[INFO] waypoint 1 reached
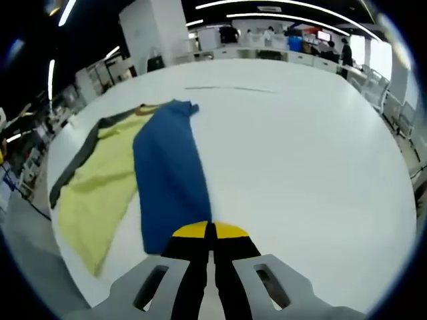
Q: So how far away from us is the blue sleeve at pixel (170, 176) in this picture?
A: 16.3 centimetres
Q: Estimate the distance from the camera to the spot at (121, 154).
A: 23.4 centimetres
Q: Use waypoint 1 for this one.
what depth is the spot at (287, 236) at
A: 10.8 centimetres
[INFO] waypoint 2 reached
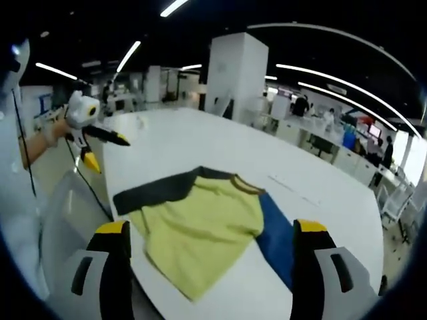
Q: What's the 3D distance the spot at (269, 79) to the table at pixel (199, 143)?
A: 726.6 centimetres
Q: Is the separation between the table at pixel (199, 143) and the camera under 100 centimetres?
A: Yes
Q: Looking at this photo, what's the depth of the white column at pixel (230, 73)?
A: 264.6 centimetres
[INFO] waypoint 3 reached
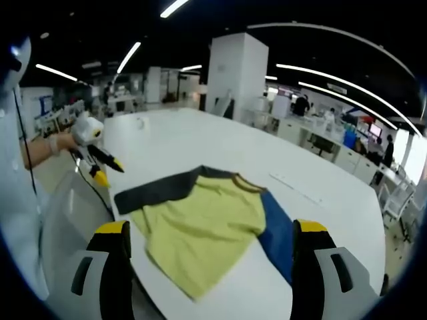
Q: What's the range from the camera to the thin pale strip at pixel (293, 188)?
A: 49.1 centimetres
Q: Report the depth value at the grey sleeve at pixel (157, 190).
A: 41.1 centimetres
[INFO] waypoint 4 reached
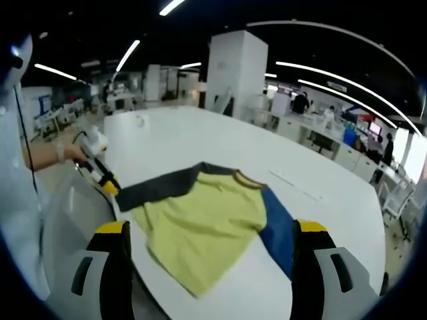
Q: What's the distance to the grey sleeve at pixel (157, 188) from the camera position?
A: 40.4 centimetres
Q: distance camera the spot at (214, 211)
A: 36.0 centimetres
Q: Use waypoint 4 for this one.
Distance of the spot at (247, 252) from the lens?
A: 26.0 centimetres
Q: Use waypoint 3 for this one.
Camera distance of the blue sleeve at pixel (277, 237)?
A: 29.4 centimetres
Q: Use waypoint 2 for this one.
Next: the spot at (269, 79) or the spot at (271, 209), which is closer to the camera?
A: The spot at (271, 209)
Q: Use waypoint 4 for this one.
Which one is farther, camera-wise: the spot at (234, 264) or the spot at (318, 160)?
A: The spot at (318, 160)
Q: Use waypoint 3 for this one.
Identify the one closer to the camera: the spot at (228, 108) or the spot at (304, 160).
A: The spot at (304, 160)
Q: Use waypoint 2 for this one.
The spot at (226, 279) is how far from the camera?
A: 21.0 centimetres
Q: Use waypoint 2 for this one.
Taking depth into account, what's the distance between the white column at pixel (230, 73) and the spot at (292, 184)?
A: 291.3 centimetres
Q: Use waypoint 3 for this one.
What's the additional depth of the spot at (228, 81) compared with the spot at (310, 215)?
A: 240.2 centimetres
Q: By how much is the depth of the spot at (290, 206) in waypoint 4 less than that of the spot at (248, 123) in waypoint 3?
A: 274.6 centimetres
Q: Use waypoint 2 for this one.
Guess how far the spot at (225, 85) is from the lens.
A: 282.8 centimetres
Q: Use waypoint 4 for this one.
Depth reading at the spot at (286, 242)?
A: 27.3 centimetres
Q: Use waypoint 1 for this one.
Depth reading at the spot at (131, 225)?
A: 14.3 centimetres
